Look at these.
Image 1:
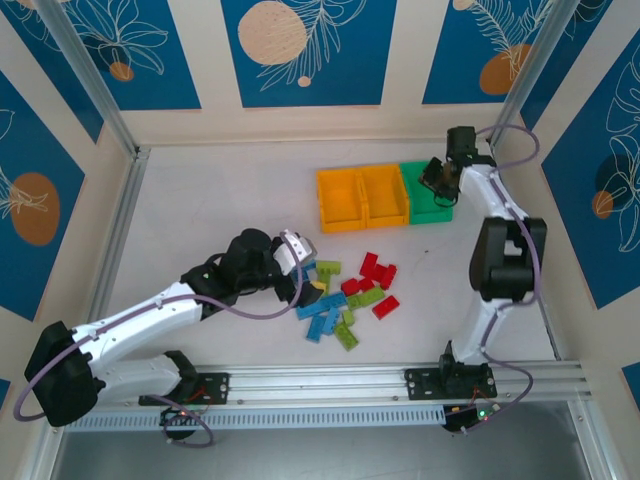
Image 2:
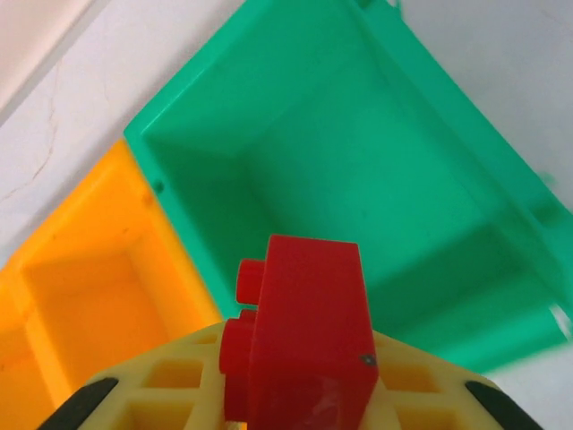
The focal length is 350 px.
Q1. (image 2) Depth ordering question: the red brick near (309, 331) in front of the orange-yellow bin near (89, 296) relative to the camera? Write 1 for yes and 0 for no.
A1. 1

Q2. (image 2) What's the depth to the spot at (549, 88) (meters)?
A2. about 0.162 m

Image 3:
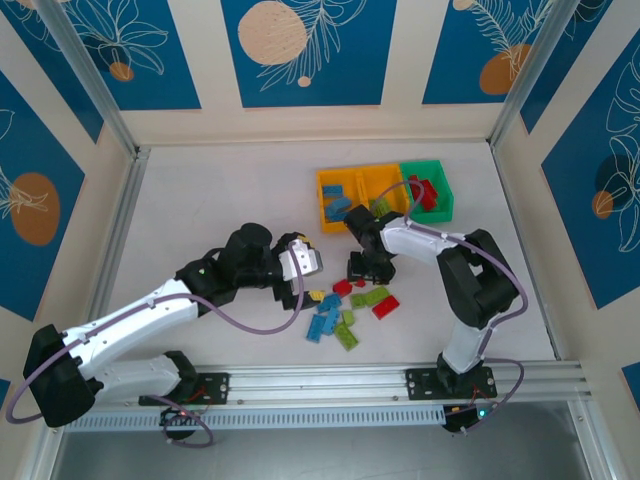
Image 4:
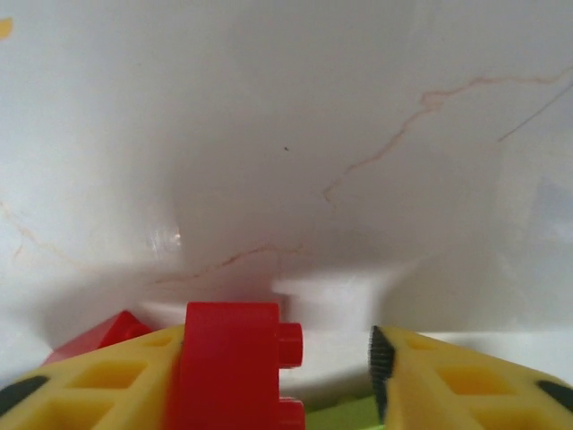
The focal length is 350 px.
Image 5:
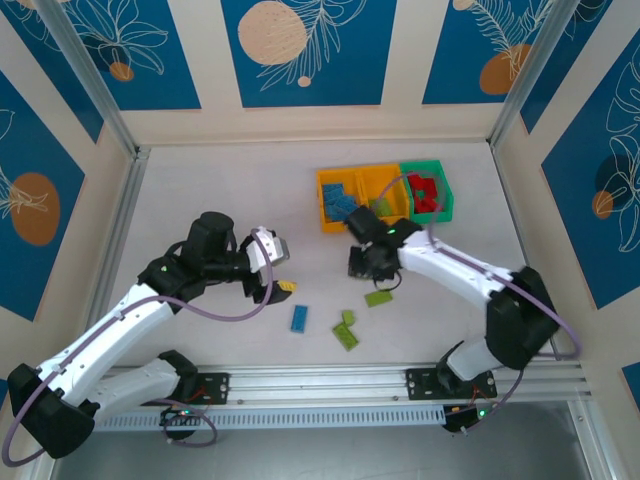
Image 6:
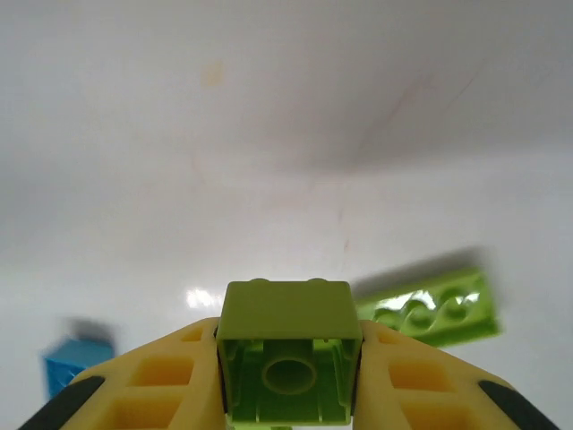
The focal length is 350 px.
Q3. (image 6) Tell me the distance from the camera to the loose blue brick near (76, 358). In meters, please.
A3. about 0.201 m

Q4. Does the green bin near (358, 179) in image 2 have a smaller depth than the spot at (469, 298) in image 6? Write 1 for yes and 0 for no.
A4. 0

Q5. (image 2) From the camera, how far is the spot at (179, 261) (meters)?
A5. about 0.157 m

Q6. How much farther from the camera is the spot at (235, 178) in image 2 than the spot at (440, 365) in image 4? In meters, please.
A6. 0.143 m

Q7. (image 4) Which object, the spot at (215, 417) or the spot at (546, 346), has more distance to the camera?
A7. the spot at (546, 346)

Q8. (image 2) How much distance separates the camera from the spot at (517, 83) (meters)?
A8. about 0.167 m

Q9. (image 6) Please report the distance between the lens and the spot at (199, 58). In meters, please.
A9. about 0.167 m

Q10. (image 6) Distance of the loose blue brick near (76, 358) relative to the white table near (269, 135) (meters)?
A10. about 0.168 m

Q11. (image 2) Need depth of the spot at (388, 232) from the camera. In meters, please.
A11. about 0.192 m

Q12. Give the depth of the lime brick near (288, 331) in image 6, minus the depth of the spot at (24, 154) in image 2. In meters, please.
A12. -0.252 m

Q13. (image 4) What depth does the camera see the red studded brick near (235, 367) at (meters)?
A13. about 0.070 m

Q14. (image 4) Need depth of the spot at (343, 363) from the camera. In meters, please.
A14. about 0.106 m

